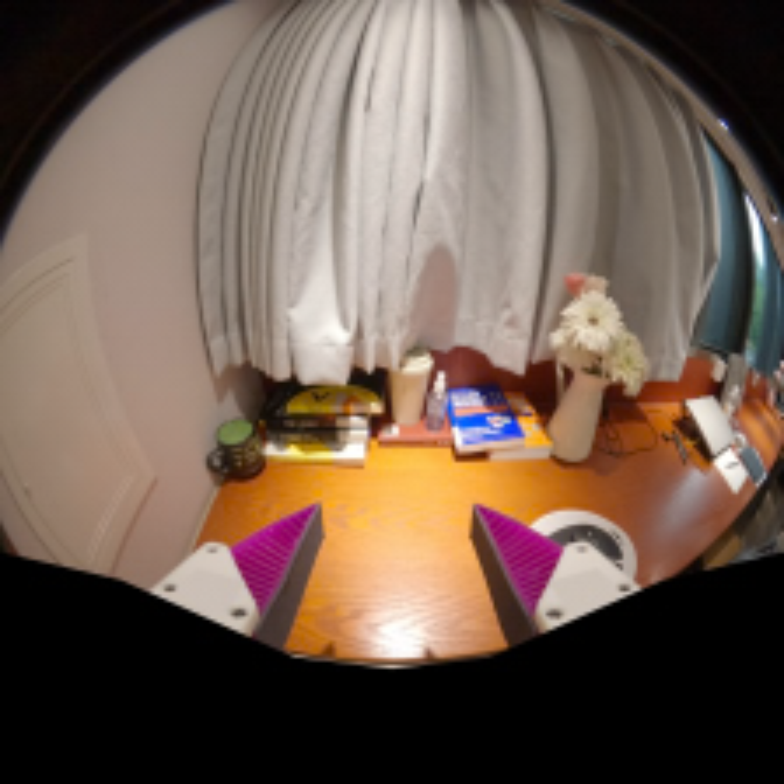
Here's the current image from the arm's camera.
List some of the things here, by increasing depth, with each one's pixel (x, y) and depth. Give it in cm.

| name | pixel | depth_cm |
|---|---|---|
| white flower | [593, 320] | 42.9 |
| white flower | [628, 362] | 43.2 |
| green mug | [239, 446] | 50.6 |
| white flower vase | [572, 428] | 57.6 |
| beige cup | [407, 386] | 62.0 |
| clear plastic bottle | [435, 400] | 62.0 |
| black cable | [610, 439] | 65.0 |
| red book | [386, 435] | 65.0 |
| blue book | [481, 418] | 65.3 |

